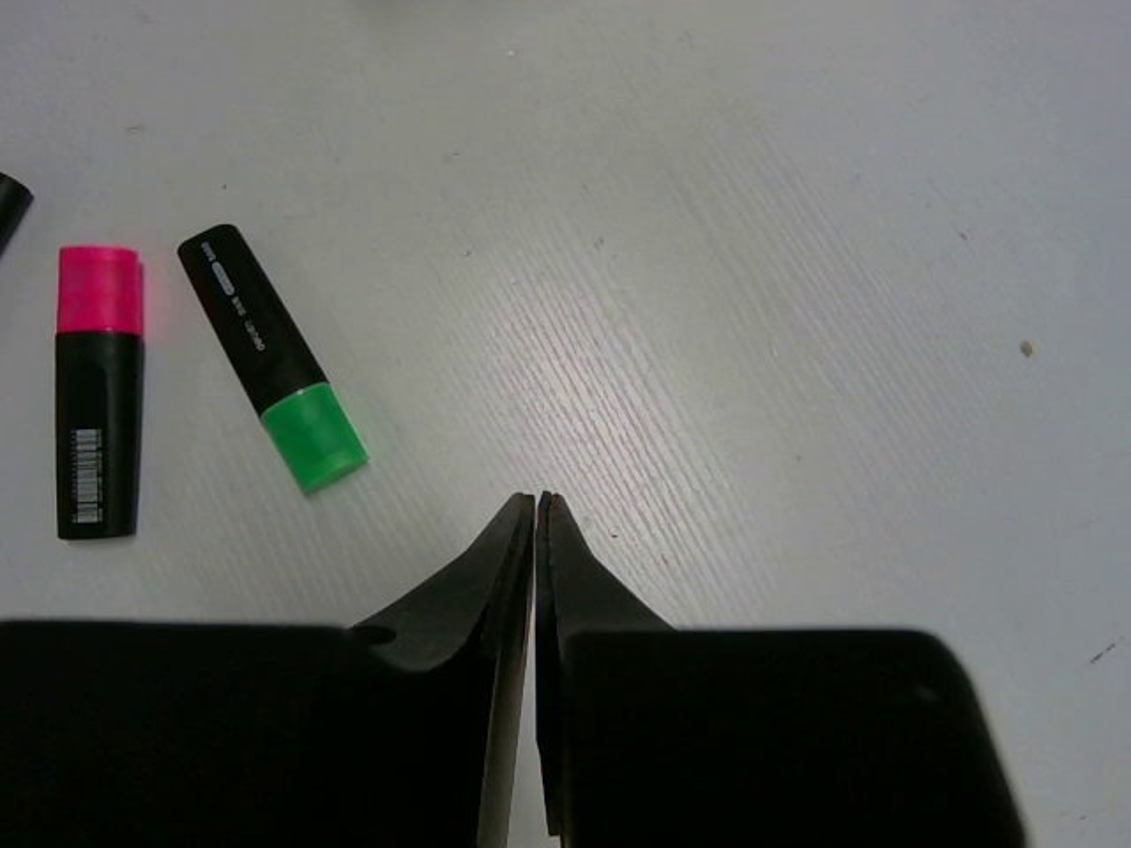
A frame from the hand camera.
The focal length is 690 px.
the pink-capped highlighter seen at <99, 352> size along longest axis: 4.1in
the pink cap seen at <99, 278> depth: 9.6in
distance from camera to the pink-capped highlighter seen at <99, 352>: 9.5in
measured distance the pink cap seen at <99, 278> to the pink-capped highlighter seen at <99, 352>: 1.1in
